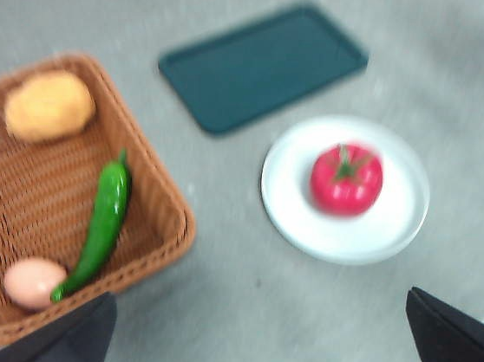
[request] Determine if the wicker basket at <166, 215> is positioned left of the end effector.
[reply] Yes.
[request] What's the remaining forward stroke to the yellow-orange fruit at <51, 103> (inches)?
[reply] Approximately 12.9 inches.
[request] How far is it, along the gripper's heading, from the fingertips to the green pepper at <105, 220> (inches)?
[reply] Approximately 10.0 inches.
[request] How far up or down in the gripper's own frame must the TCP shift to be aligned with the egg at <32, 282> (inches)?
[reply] 4.4 inches down.
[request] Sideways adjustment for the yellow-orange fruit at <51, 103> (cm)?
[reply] 22.5 centimetres to the left.
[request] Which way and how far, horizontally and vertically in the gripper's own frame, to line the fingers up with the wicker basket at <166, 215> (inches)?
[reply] 3.8 inches to the left / 2.9 inches down.
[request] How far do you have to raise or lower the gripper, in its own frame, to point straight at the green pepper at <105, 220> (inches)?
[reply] 3.0 inches down.
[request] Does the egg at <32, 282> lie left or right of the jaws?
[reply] Left.
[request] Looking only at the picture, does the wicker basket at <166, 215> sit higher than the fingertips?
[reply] Yes.
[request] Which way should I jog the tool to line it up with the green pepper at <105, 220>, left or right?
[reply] Left.
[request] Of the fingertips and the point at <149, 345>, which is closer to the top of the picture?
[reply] The fingertips.
